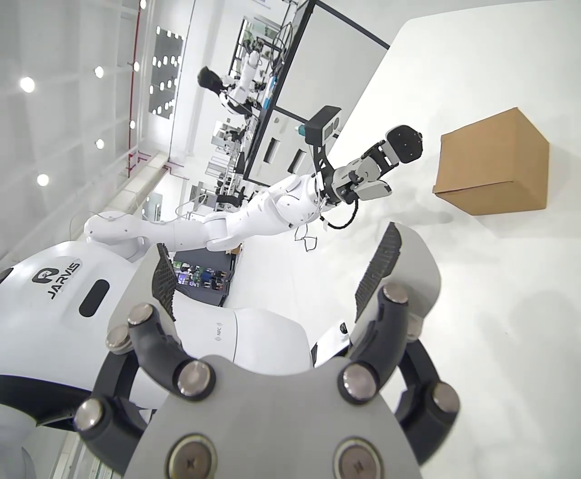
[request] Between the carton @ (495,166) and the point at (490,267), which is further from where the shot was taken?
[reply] The point at (490,267), I'd say.
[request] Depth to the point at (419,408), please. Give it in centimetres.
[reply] That's 6.5 cm.
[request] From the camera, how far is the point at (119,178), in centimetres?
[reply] I'd estimate 565.3 cm.
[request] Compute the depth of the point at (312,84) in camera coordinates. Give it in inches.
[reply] The point at (312,84) sits about 32.3 in away.
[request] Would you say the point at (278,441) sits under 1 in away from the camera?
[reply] No.
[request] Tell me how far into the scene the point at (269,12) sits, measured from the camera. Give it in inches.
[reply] Approximately 180.5 in.
